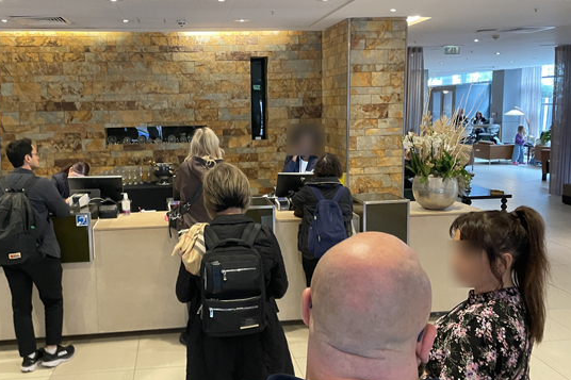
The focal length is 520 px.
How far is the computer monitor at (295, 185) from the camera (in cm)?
499.6
